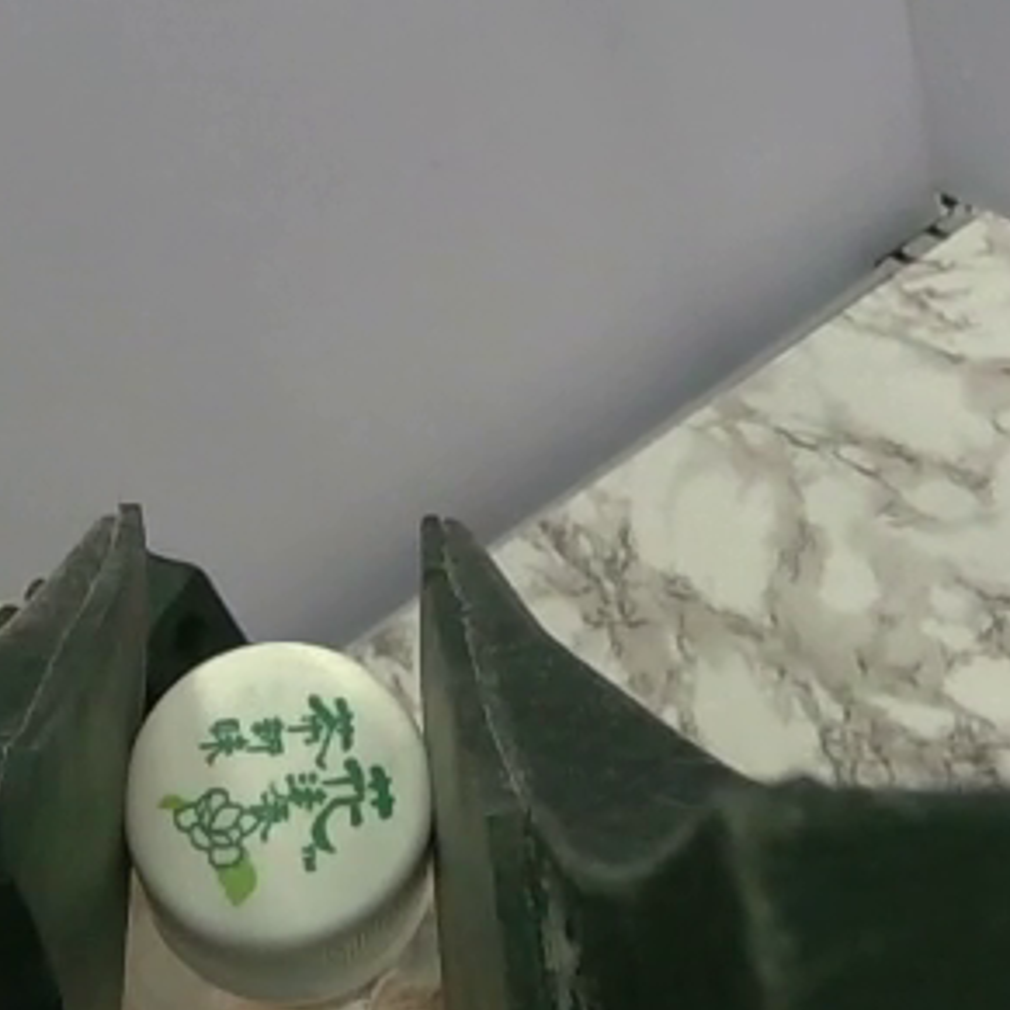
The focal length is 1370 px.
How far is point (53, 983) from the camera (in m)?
0.081
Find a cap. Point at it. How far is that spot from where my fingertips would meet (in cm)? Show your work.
Where the fingertips would meet: pixel (300, 553), depth ~ 14.9 cm
Cap: pixel (279, 765), depth ~ 11.5 cm
Ahead = object depth - fingertip depth = 11.5 - 14.9 = -3.4 cm
Right of the fingertips ~ -0.1 cm
Down from the fingertips ~ 1.4 cm
Total distance = sqrt(ahead**2 + right**2 + down**2) = sqrt((-3.4)**2 + (-0.1)**2 + 1.4**2) = 3.7 cm
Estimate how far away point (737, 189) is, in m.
0.844
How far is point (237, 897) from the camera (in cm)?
11.0
